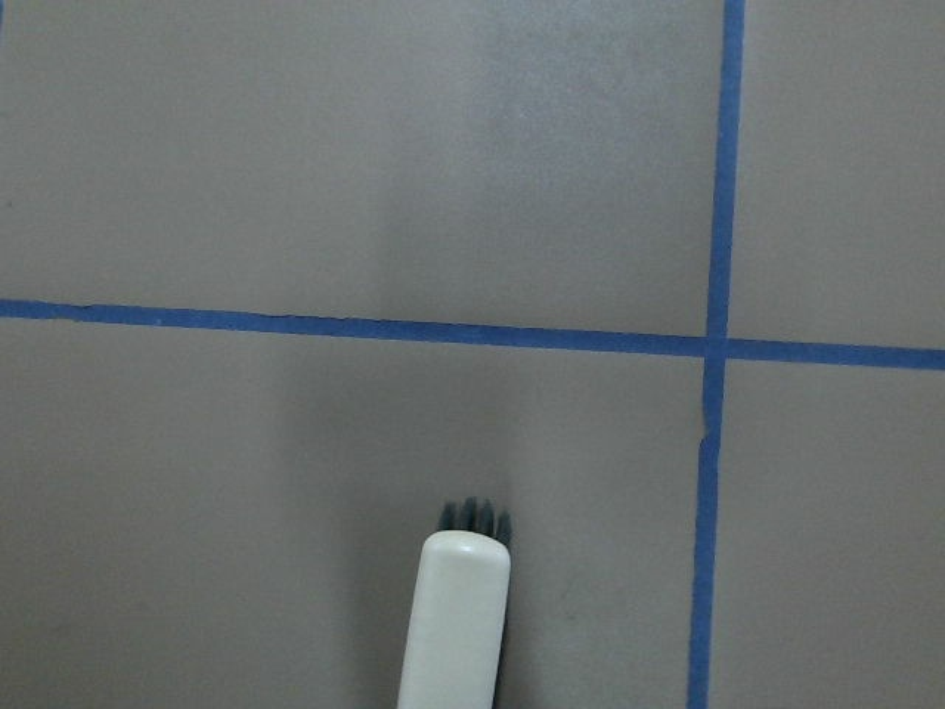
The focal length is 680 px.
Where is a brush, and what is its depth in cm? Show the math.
Pixel: (461, 591)
Edge pixels: (414, 599), (503, 613)
Apparent size = √((503 - 414)² + (613 - 599)²) = 90 px
True size ≈ 3.8 cm
Distance from the camera = focal length · true size / apparent size = 680 · 3.8 / 90 = 28.7 cm
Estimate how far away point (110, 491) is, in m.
0.36
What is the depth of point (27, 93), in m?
0.38
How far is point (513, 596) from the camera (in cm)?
34.3
